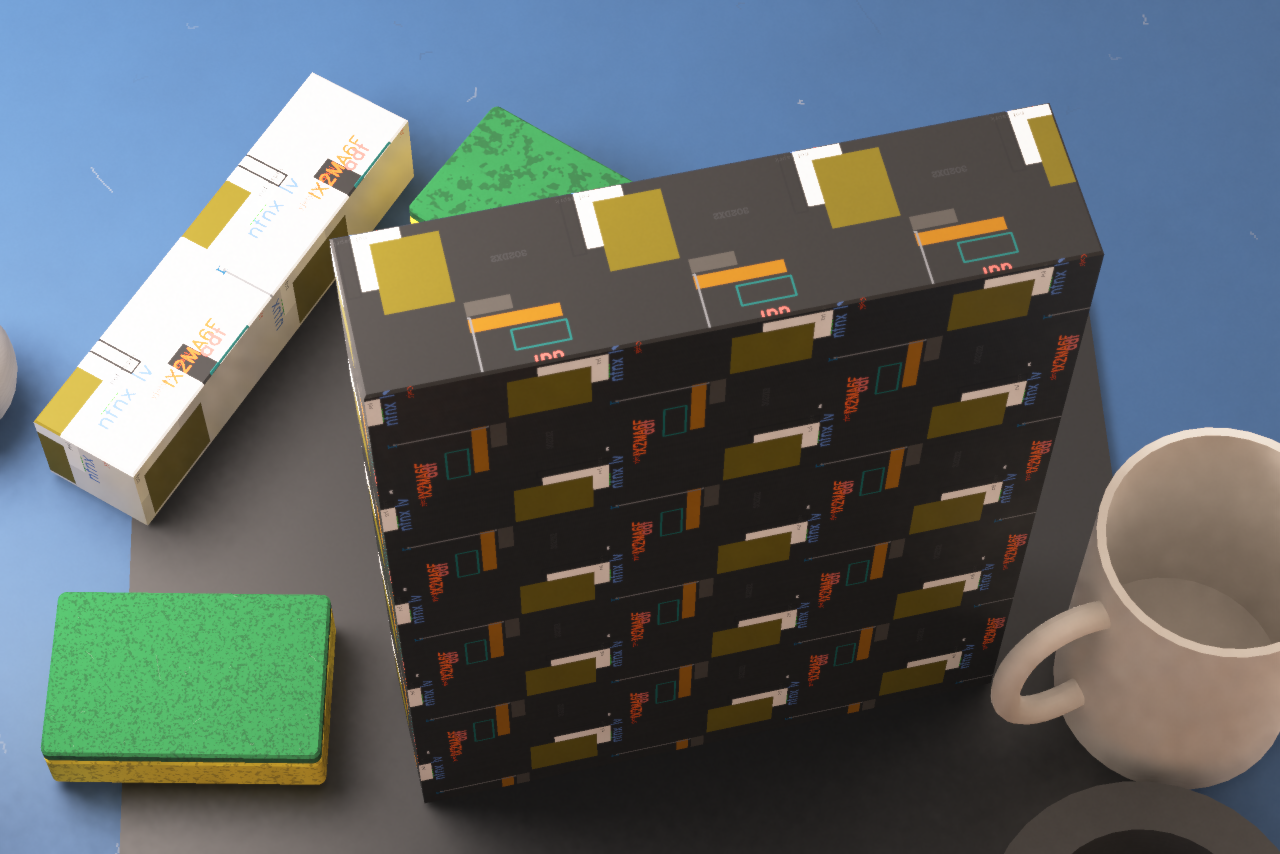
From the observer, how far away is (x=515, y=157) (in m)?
1.140

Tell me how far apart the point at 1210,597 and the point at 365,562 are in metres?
0.309

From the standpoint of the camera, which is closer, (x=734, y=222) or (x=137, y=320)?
(x=734, y=222)

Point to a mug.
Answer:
(1194, 584)

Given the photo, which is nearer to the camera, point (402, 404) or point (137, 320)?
point (402, 404)

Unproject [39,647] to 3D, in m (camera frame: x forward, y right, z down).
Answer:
(1.085, -0.218, 0.080)

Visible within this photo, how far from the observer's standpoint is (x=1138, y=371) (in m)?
1.144

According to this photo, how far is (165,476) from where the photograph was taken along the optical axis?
1.098 metres

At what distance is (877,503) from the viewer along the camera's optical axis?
3.045 ft

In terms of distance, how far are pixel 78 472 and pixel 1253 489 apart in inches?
16.65

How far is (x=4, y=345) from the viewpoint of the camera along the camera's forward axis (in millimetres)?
1101

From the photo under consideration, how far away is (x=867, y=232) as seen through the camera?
2.715 ft

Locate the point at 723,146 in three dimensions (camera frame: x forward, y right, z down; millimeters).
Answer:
(1193, 33, -112)

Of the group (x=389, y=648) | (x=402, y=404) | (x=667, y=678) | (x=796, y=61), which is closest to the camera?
(x=402, y=404)

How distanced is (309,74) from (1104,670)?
0.417 m

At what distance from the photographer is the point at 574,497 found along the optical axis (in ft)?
2.881

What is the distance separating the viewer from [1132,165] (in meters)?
1.190

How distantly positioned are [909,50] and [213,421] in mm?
324
